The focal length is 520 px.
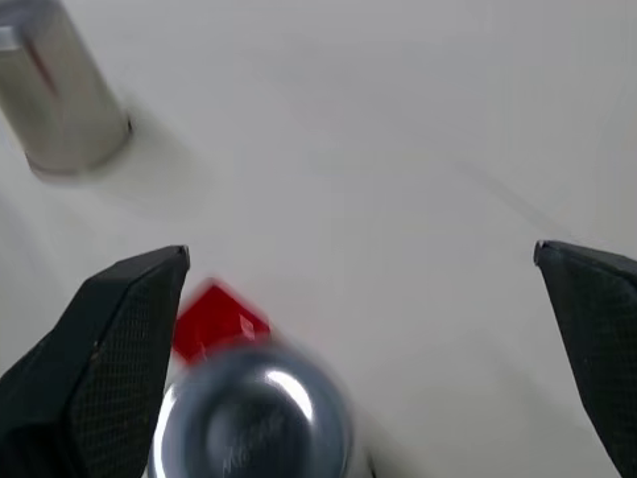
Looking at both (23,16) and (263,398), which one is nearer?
(263,398)

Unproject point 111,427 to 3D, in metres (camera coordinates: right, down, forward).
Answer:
(-0.026, 0.024, 0.067)

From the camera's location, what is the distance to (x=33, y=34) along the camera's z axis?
0.223 meters

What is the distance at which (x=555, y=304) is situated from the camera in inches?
3.87

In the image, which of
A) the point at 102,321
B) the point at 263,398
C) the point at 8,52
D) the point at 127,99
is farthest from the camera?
the point at 127,99

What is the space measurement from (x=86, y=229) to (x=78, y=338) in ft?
0.703

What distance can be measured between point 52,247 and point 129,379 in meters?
0.211

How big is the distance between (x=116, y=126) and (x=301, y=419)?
0.709 ft

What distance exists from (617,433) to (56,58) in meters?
0.254

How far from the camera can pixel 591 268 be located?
0.085 m

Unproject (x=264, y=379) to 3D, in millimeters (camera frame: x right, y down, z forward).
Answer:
(-12, 32, 121)

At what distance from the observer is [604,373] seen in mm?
82

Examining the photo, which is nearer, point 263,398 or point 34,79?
point 263,398

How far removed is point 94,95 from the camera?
25.8 centimetres

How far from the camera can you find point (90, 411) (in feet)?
0.203

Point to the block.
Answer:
(216, 321)

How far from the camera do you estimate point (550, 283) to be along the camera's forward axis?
0.330 ft

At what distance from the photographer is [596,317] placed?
83 mm
